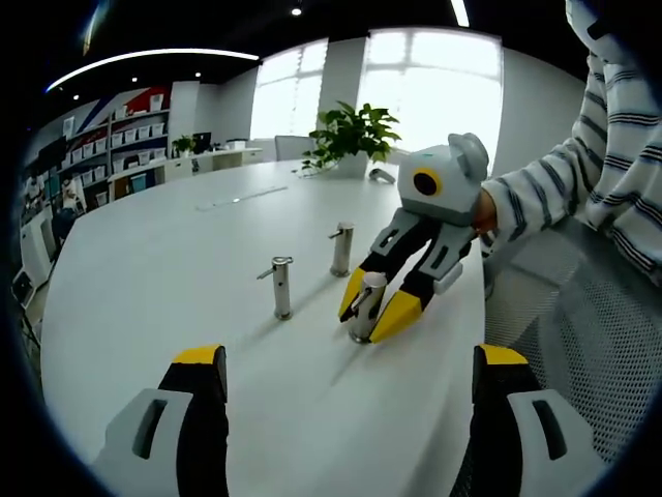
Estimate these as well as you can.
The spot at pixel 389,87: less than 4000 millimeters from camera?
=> yes
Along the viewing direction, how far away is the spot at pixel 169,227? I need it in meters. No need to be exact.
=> 0.34 meters from the camera.
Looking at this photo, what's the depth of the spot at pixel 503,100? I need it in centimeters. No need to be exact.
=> That's 145 centimeters.
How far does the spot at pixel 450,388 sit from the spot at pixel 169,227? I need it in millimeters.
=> Best guess: 520 millimeters.
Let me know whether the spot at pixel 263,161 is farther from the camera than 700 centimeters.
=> no
